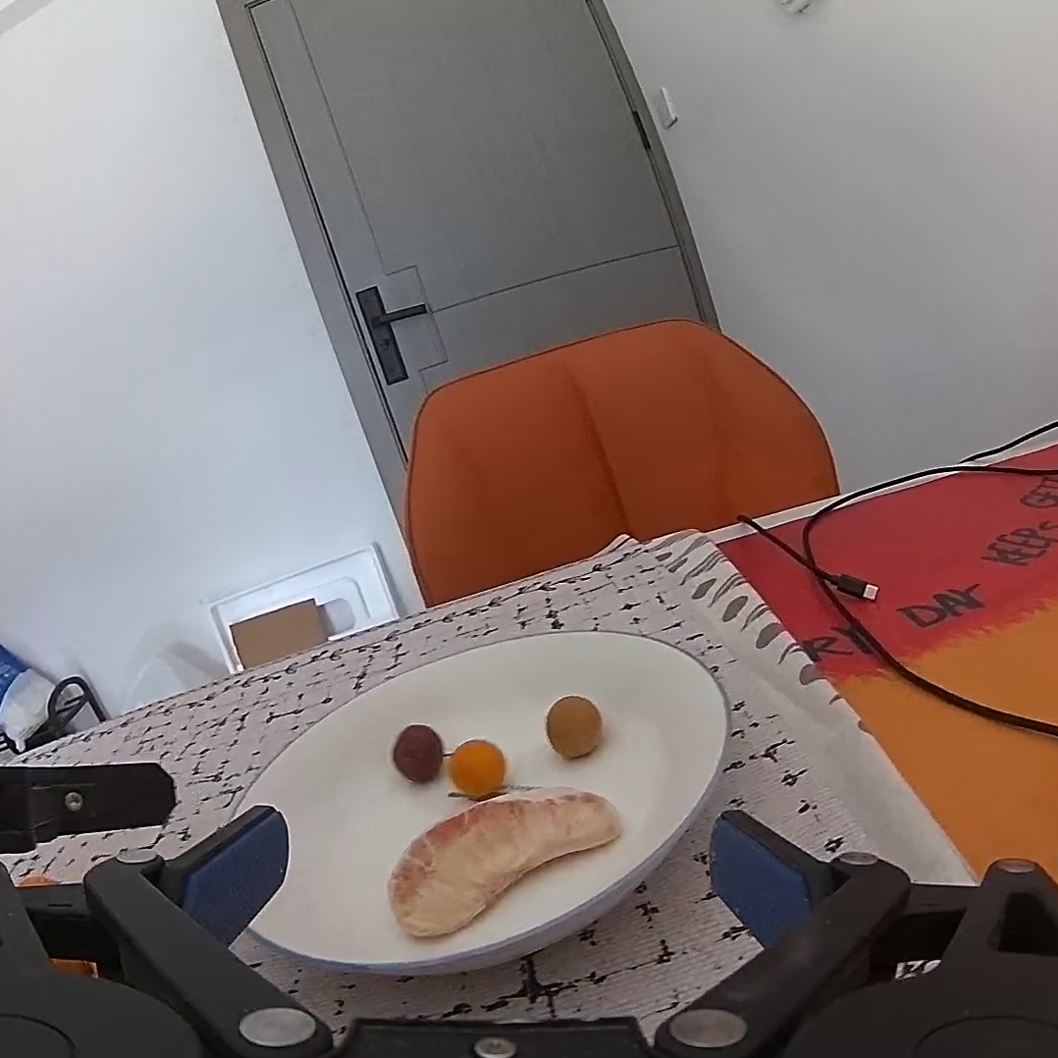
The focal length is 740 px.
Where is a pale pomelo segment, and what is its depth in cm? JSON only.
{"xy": [504, 858], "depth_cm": 25.2}
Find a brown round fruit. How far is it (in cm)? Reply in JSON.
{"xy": [575, 725], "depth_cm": 30.8}
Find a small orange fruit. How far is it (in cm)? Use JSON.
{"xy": [477, 767], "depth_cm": 30.1}
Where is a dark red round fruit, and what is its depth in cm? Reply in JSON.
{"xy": [418, 752], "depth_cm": 32.3}
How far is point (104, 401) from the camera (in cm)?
160.1
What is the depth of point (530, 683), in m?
0.35
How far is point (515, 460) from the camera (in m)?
0.78
